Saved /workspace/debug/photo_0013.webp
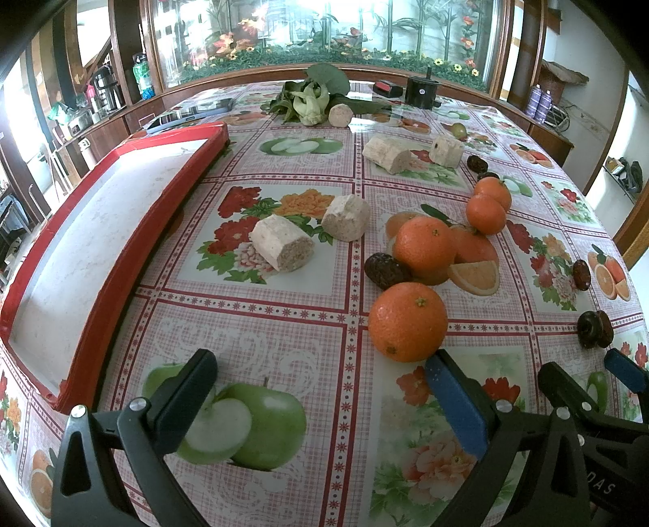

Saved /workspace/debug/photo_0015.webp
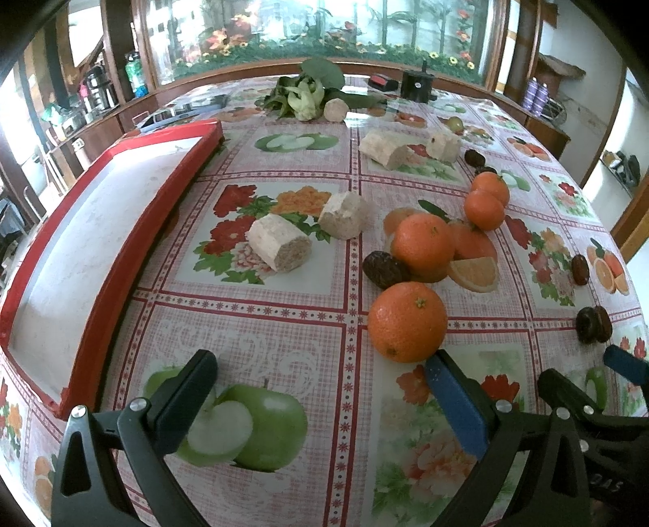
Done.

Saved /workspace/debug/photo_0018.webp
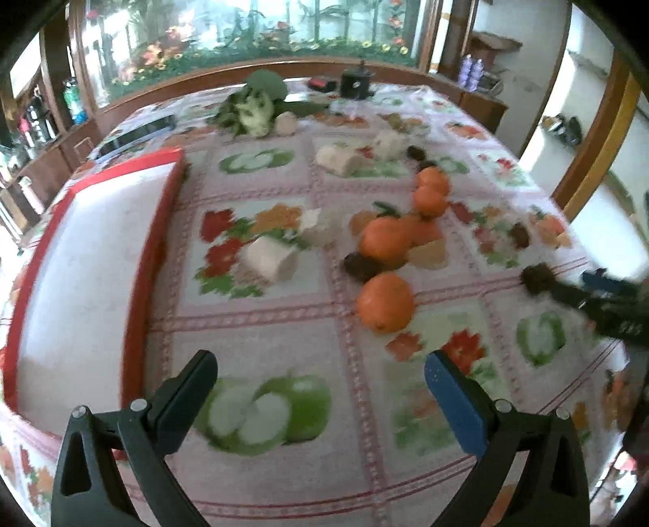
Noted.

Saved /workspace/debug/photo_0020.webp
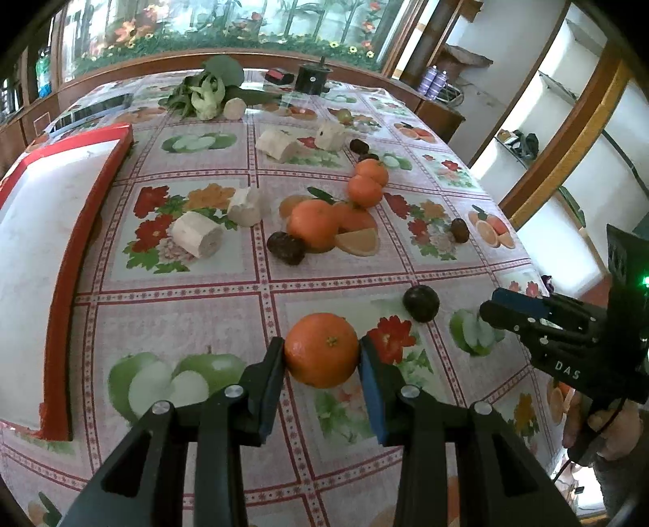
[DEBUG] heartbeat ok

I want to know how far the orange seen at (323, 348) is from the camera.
That's 10.2 cm.
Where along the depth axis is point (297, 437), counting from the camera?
Close to 11.4 cm.
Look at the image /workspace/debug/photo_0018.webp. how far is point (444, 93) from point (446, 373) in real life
Roughly 151.5 cm.
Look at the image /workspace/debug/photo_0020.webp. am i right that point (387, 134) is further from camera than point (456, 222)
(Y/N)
Y.
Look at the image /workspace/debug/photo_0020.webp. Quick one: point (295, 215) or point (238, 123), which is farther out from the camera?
Point (238, 123) is further.
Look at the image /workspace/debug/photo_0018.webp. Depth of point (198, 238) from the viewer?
I'd say 18.8 cm.
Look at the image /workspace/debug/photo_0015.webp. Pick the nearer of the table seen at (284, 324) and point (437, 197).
The table seen at (284, 324), it seems.
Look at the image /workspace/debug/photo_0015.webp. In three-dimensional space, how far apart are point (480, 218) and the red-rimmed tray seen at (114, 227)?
Close to 30.2 cm.
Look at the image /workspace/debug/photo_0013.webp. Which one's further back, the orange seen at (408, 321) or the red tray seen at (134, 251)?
It's the red tray.
